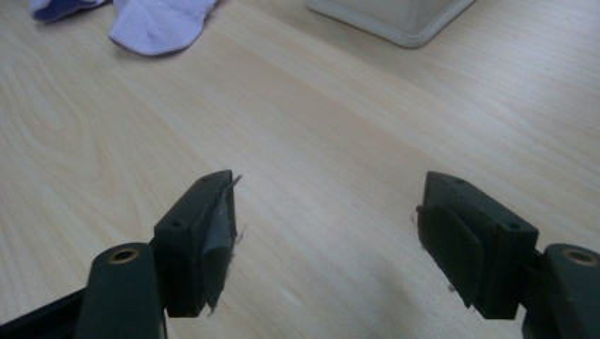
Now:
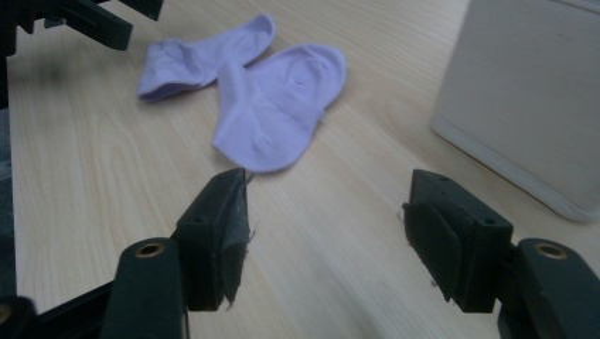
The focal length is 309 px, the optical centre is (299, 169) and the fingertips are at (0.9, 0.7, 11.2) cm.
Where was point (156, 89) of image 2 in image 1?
[49, 3]
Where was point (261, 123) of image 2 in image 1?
[153, 16]
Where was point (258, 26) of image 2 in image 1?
out of view
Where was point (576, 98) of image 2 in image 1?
out of view
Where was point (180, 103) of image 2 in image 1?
[79, 21]
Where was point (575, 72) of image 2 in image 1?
out of view
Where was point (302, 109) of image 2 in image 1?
[191, 4]
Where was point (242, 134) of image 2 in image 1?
[137, 26]
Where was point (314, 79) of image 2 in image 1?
out of view
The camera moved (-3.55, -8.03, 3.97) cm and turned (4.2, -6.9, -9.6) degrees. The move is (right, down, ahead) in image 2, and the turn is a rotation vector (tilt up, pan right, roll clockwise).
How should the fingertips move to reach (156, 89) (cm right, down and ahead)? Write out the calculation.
In image 1: (49, 3)
Lens distortion: small
Without the rotation = (49, 3) rotated by (-4.2, 6.9, 9.6) degrees = (138, 11)
Shift in y = 11 - 89 = -78 px
Pixels from centre = 11 - 169 = -158 px
Depth = (focal length * move down - pixels from centre * move ahead) / shift = (309 * (-8.03) - (-158) * 3.97) / (-78) = (-2481.27 - (-627.26)) / (-78) = -1854.01 / (-78) = 23.8 cm
Right of the camera = (x - centre x) * depth / focal length = (156 - 299) * 23.8 / 309 = -11.0 cm
Down from the camera = (y - centre y) * depth / focal length = (89 - 169) * 23.8 / 309 = -6.2 cm
From the fingertips = (right, down, depth) - fingertips = (-11.0, -6.2, 23.8) - (0.9, 0.7, 11.2) = (-11.9, -6.9, 12.6) cm
Between the fingers? no
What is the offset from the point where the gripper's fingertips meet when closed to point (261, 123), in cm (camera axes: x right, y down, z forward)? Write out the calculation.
In image 1: (153, 16)
Lens distortion: small
Without the rotation = (153, 16) rotated by (-4.2, 6.9, 9.6) degrees = (223, 32)
Shift in y = 32 - 123 = -91 px
Pixels from centre = 32 - 169 = -137 px
Depth = (focal length * move down - pixels from centre * move ahead) / shift = (309 * (-8.03) - (-137) * 3.97) / (-91) = (-2481.27 - (-543.89)) / (-91) = -1937.38 / (-91) = 21.3 cm
Right of the camera = (x - centre x) * depth / focal length = (261 - 299) * 21.3 / 309 = -2.6 cm
Down from the camera = (y - centre y) * depth / focal length = (123 - 169) * 21.3 / 309 = -3.2 cm
From the fingertips = (right, down, depth) - fingertips = (-2.6, -3.2, 21.3) - (0.9, 0.7, 11.2) = (-3.5, -3.9, 10.1) cm
Between the fingers? no
